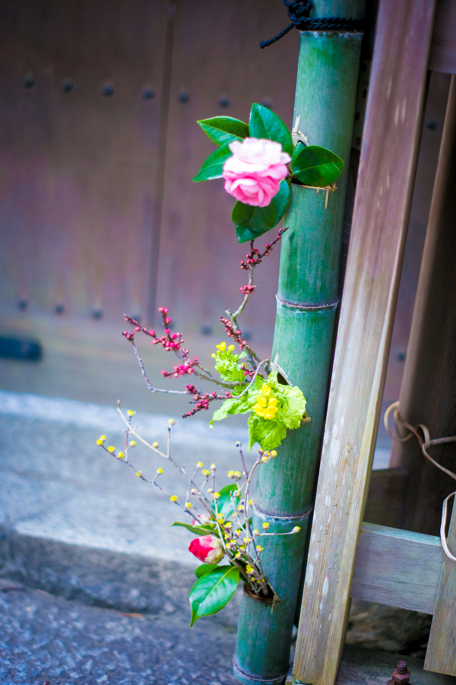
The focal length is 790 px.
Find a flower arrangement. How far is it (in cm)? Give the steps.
Position in the image: (241, 375)
Edge pixels: (199, 617), (265, 107)
Span in the image = sqrt((265 - 199)**2 + (617 - 107)**2) = 514 px
Physical span ~ 59.0 cm
Distance from the camera = focal length * physical span / span in the image = 790 * 59.0 / 514 = 90.7 cm
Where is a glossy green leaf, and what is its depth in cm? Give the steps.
Position in the image: (212, 591)
Edge pixels: (190, 625), (235, 566)
Span in the image = sqrt((235 - 190)**2 + (625 - 566)**2) = 74 px
Physical span ~ 8.9 cm
Distance from the camera = focal length * physical span / span in the image = 790 * 8.9 / 74 = 95.0 cm
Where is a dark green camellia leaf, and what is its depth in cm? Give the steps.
Position in the image: (260, 216)
Edge pixels: (236, 233), (289, 194)
Span in the image = sqrt((289 - 236)**2 + (233 - 194)**2) = 66 px
Physical span ~ 7.1 cm
Distance from the camera = focal length * physical span / span in the image = 790 * 7.1 / 66 = 85.0 cm
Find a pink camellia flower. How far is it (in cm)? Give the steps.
Position in the image: (255, 170)
Edge pixels: (243, 203), (267, 140)
Span in the image = sqrt((267 - 243)**2 + (203 - 140)**2) = 67 px
Physical span ~ 6.6 cm
Distance from the camera = focal length * physical span / span in the image = 790 * 6.6 / 67 = 77.8 cm
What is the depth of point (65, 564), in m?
1.237
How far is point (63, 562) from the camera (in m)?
1.236
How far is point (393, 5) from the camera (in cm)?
79.7
